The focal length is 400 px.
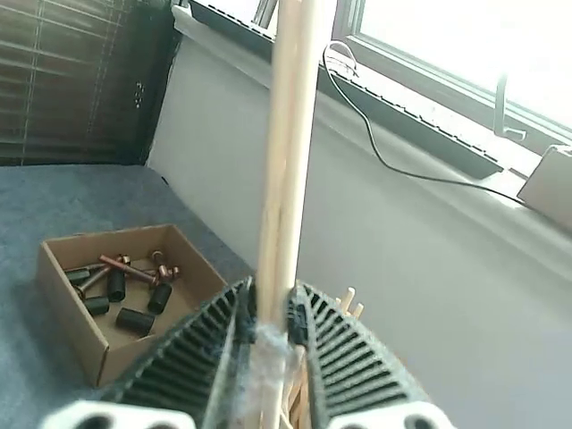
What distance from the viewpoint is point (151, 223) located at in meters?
0.58

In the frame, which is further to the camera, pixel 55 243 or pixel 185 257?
pixel 185 257

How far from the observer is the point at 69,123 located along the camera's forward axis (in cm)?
61.8

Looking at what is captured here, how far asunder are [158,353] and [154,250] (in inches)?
17.61

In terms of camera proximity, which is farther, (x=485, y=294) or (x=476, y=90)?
(x=476, y=90)

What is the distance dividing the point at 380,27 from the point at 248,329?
84.3 cm

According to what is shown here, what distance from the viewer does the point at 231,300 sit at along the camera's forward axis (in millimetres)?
115

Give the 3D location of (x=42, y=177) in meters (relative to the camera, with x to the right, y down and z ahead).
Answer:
(-0.361, -0.053, 0.574)

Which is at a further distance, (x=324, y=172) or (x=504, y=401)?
(x=324, y=172)

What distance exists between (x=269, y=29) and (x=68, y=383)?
2.057ft

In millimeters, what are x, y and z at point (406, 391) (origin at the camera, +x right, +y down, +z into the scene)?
(23, 36, 83)

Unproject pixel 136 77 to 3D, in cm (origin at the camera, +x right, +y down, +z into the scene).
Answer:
(-25.1, -21.6, 63.4)

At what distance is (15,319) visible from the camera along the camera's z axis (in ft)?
1.23

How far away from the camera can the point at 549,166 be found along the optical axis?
33.2cm

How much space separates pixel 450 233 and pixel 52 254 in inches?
15.54

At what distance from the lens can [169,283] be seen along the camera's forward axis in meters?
0.48

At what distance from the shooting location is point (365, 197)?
469 millimetres

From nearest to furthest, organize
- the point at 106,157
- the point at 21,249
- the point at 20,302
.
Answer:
the point at 20,302, the point at 21,249, the point at 106,157

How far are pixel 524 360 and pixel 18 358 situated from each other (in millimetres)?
458

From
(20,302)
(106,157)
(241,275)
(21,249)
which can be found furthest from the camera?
(106,157)

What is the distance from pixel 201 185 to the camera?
646 millimetres

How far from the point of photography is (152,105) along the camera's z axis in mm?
670

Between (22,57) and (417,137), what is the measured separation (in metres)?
0.52
